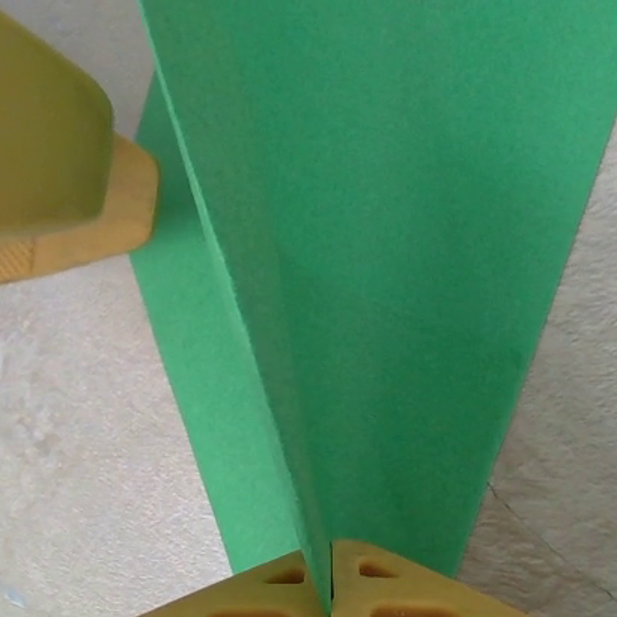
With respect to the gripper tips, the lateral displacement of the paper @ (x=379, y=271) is 7 mm right.
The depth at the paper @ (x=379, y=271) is 103 mm.
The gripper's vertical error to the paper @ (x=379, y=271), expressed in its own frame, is 39 mm up.
